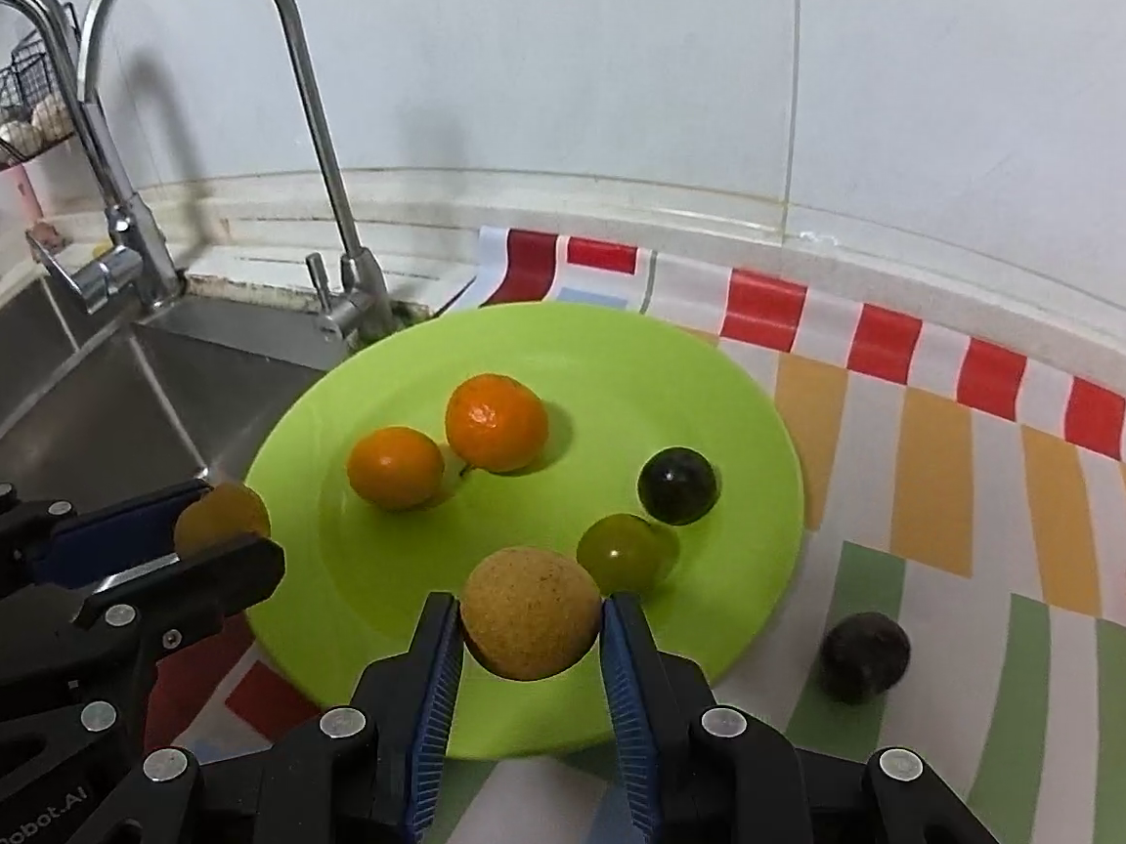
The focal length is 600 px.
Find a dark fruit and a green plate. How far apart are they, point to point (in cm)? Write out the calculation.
Dark fruit: at (677, 485), depth ≈ 20.4 cm
Green plate: at (728, 400), depth ≈ 24.3 cm
Gap across the image ≈ 4.6 cm
Depth gap = 24.3 - 20.4 = 3.9 cm
Total distance = sqrt(gap across the image^2 + depth gap^2) = sqrt(4.6^2 + 3.9^2) = 6.0 cm
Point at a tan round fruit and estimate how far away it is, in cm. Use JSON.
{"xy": [530, 610], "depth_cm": 10.9}
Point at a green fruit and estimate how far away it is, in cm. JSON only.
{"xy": [625, 551], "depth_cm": 18.6}
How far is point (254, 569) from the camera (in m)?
0.137
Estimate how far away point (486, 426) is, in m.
0.224
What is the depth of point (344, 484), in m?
0.246
